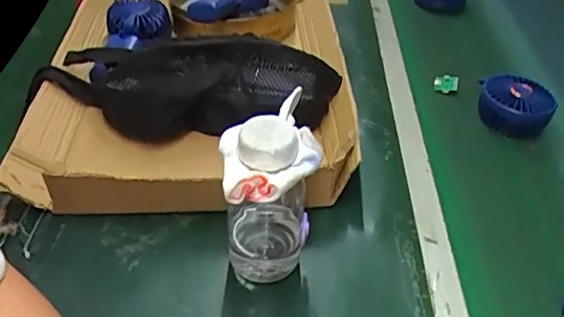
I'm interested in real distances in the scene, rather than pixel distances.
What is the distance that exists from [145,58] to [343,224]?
0.922 feet

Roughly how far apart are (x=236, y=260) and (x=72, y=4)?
116.4 centimetres

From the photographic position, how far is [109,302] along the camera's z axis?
44.3cm

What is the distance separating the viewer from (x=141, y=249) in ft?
1.584

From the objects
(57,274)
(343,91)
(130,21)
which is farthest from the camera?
(130,21)

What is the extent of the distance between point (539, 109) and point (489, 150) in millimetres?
75

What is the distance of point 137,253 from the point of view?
0.480 metres

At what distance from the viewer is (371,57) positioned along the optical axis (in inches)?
29.45

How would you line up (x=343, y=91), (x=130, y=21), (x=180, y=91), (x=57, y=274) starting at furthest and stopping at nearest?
(x=130, y=21) → (x=343, y=91) → (x=180, y=91) → (x=57, y=274)

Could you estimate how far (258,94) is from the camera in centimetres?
56.2

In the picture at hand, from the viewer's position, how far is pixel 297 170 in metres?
0.384

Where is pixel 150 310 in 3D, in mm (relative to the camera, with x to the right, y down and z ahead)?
(-109, 126, 440)

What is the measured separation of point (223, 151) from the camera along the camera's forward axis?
39.4 centimetres

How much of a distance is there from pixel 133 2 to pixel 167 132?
0.810 feet

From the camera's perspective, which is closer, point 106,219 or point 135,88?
point 106,219

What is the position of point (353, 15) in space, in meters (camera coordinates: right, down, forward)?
(0.107, -0.214, 0.793)

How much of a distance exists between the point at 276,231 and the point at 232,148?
0.379ft

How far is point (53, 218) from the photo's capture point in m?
0.500

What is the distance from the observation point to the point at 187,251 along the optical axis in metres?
0.489

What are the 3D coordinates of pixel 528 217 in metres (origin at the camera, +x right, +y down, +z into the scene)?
(0.312, 0.075, 0.673)

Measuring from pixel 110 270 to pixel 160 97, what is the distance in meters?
0.191

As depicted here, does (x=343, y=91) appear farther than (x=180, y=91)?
Yes

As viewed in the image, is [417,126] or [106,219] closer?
[106,219]
